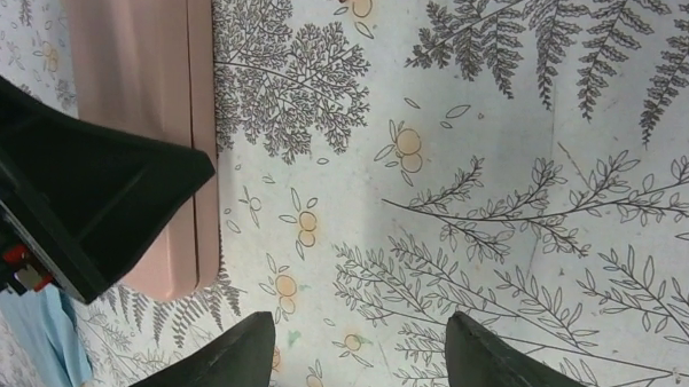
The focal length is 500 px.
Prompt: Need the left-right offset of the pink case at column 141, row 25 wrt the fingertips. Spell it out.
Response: Left: nine centimetres

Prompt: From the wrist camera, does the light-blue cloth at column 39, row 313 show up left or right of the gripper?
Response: Left

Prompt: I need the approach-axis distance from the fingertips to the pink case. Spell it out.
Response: Twelve centimetres

